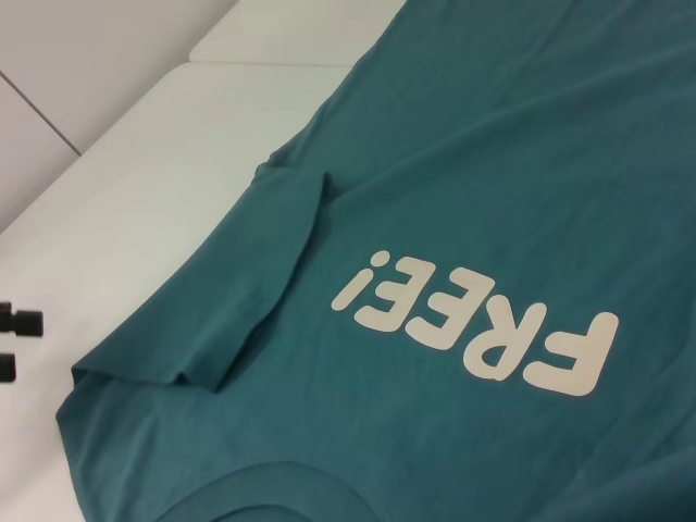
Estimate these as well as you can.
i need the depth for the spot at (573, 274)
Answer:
0.355 m.
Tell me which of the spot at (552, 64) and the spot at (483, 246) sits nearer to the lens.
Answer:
The spot at (483, 246).
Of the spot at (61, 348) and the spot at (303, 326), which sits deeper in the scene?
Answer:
The spot at (61, 348).
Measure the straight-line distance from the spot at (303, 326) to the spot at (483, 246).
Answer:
0.125 m.
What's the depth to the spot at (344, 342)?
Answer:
0.403 m.
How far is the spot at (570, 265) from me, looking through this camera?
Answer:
0.360 m.
